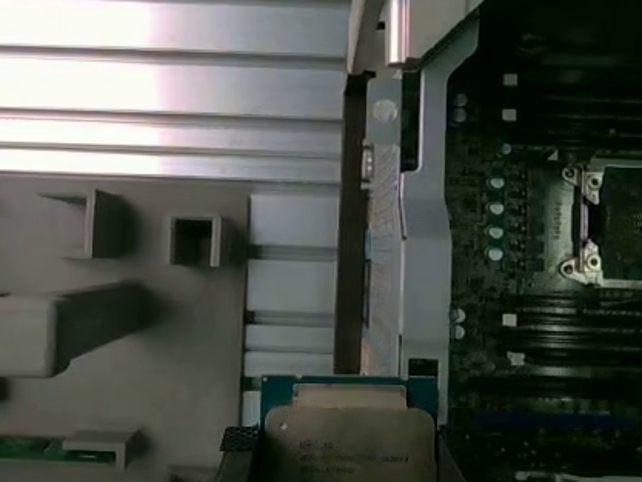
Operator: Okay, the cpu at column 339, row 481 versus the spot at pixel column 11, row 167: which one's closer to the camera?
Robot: cpu at column 339, row 481
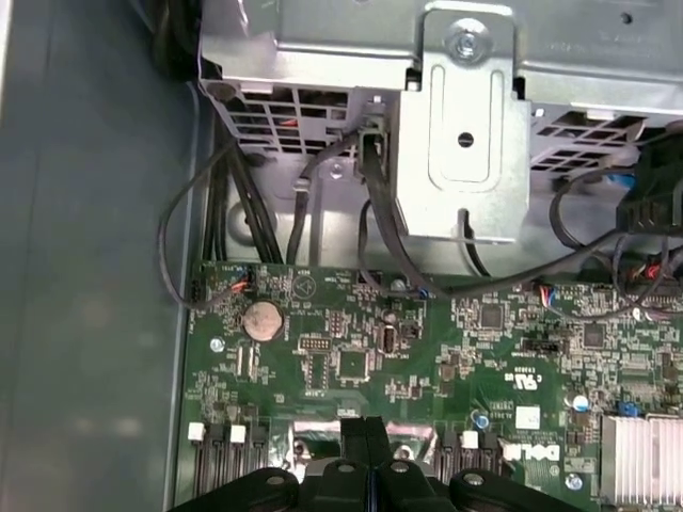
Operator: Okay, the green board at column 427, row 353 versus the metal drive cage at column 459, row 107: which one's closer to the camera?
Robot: metal drive cage
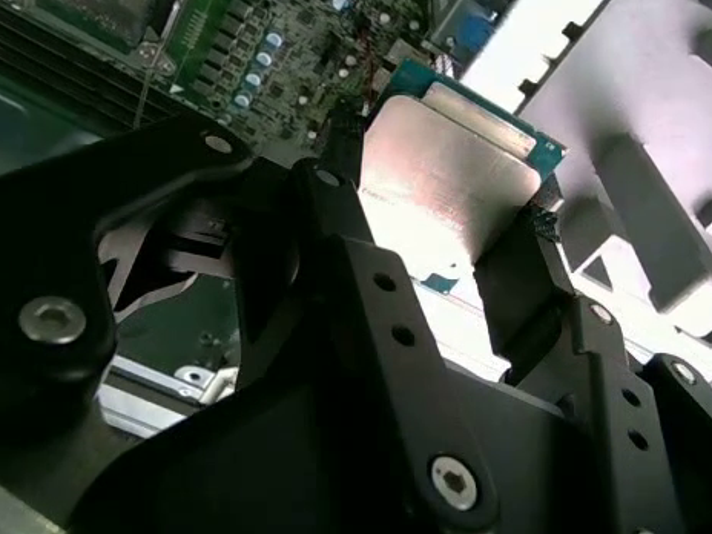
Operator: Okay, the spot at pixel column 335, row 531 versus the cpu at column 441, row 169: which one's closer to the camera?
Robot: spot at pixel column 335, row 531
